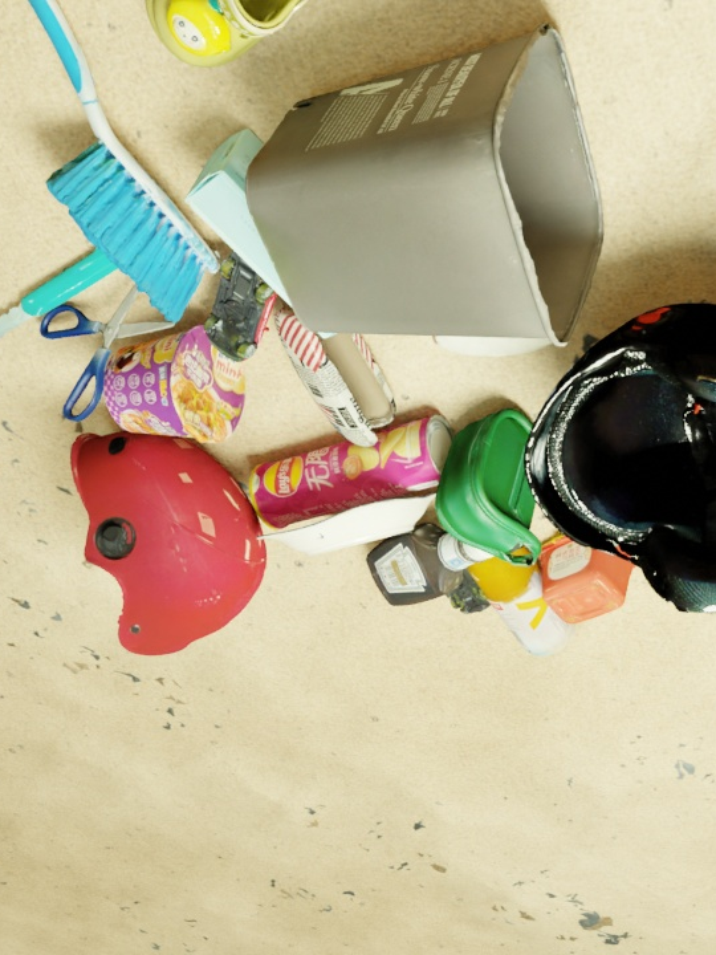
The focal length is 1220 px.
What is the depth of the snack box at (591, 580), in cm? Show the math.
Edges: (538, 567), (633, 567)
Actual size across the line of sight ≈ 10.0 cm
Size in pixels = 633 - 538 = 95 px
Distance from the camera = focal length × actual size / size in pixels = 1220 × 10.0 / 95 = 128.4 cm
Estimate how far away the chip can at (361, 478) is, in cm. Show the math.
Edges: (251, 504), (449, 447)
Actual size across the line of sight ≈ 20.8 cm
Size in pixels = √((449 - 251)² + (504 - 447)²) = 206 px
Distance from the camera = focal length × actual size / size in pixels = 1220 × 20.8 / 206 = 123.2 cm
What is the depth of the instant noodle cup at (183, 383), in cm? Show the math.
Edges: (104, 386), (246, 386)
Actual size across the line of sight ≈ 13.6 cm
Size in pixels = 246 - 104 = 142 px
Distance from the camera = focal length × actual size / size in pixels = 1220 × 13.6 / 142 = 116.8 cm
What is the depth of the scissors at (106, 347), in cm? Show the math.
Edges: (166, 320), (73, 422)
Actual size across the line of sight ≈ 13.0 cm
Size in pixels = √((166 - 73)² + (422 - 320)²) = 138 px
Distance from the camera = focal length × actual size / size in pixels = 1220 × 13.0 / 138 = 114.9 cm
